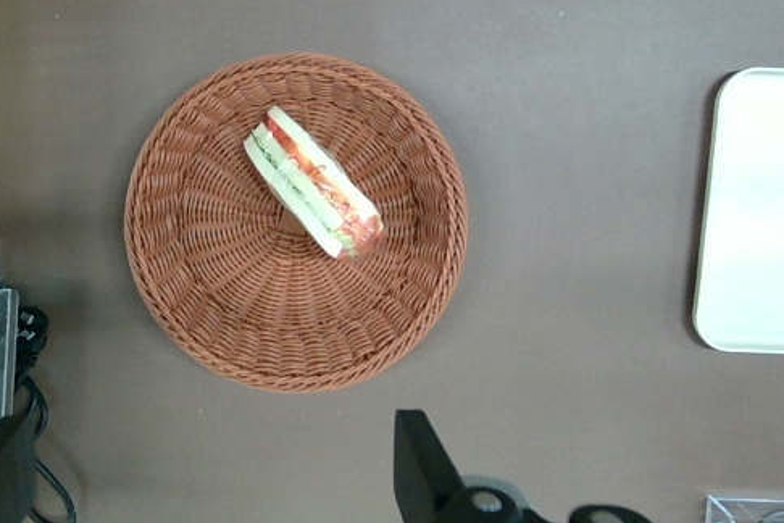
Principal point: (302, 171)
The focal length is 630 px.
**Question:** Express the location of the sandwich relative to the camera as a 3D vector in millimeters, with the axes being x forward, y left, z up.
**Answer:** (490, -10, -11)

